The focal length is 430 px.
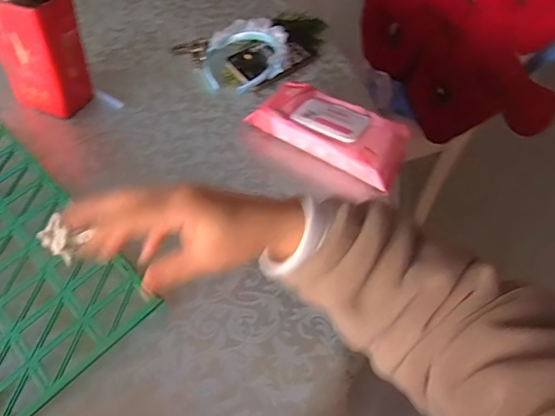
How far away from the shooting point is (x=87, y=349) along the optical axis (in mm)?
383

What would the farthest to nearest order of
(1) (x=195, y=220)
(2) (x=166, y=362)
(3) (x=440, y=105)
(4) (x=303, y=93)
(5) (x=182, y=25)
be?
(3) (x=440, y=105) → (5) (x=182, y=25) → (4) (x=303, y=93) → (2) (x=166, y=362) → (1) (x=195, y=220)

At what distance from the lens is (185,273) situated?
11.84 inches

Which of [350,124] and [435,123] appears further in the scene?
[435,123]

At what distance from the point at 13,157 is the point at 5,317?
21.0cm

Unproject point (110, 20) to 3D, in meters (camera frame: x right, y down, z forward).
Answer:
(-0.306, -0.344, 0.768)

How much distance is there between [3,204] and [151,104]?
0.869 ft

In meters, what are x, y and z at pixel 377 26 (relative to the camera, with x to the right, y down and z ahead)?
(0.251, -0.467, 1.178)

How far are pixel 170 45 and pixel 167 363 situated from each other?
540mm

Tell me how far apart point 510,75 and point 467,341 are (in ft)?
2.59

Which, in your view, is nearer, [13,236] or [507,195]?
[13,236]

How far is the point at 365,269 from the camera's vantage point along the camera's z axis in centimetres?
32.7

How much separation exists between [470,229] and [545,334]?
2.01m

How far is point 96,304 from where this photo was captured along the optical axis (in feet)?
1.33

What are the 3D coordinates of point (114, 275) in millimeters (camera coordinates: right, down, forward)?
(-166, 69, 419)

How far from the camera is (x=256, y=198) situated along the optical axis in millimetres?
323

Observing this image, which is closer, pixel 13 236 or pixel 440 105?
pixel 13 236

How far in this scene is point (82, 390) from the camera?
1.252 feet

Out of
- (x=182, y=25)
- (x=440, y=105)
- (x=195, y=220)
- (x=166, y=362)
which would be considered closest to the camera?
(x=195, y=220)

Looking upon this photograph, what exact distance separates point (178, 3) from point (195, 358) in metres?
0.69

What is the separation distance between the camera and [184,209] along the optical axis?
0.30 metres

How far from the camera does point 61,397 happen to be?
0.38 metres

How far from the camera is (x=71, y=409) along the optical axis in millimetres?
370
